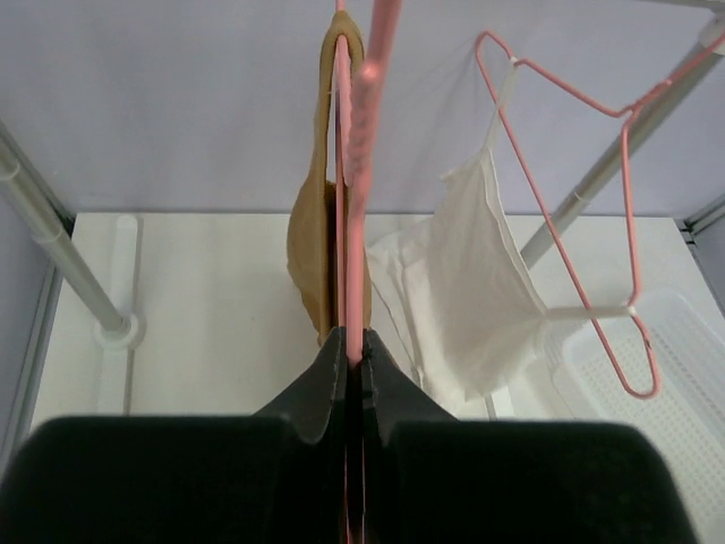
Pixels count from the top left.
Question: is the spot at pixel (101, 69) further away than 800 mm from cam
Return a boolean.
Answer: false

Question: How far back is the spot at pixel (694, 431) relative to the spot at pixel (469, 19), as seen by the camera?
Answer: around 209 mm

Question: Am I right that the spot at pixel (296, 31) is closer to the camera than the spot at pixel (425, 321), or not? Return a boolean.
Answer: true

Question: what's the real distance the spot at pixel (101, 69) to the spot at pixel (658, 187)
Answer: around 895 mm

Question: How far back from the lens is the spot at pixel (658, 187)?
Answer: around 807 mm

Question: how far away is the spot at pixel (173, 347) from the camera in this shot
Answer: around 609 mm

